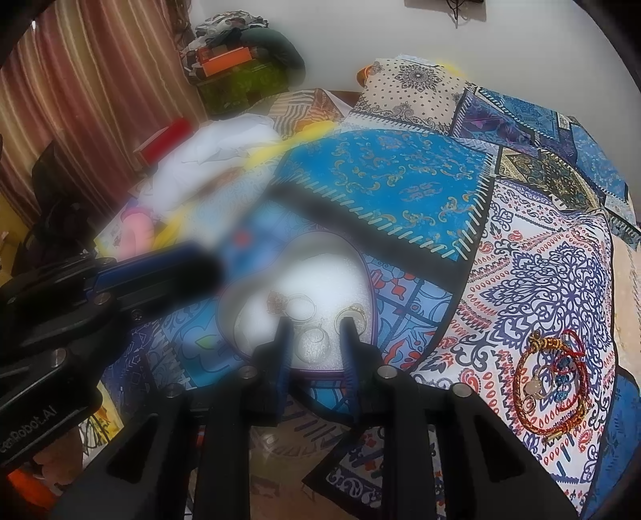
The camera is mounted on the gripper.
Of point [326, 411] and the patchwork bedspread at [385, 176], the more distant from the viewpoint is the patchwork bedspread at [385, 176].
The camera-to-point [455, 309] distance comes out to 6.0 inches.
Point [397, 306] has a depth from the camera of 6.5 inches.
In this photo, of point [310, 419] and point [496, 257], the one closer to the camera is point [310, 419].
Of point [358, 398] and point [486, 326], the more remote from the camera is point [486, 326].
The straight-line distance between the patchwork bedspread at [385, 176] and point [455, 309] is 6.1 inches.
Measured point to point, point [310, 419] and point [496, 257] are 7.4 inches apart.
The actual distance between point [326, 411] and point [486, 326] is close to 4.1 inches.
